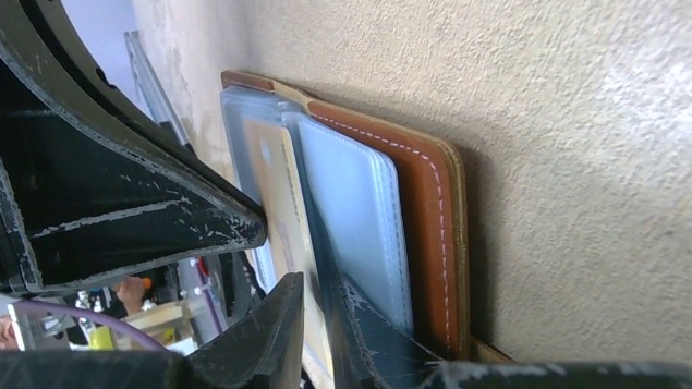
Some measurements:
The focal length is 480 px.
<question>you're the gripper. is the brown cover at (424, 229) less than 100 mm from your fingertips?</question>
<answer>Yes.</answer>
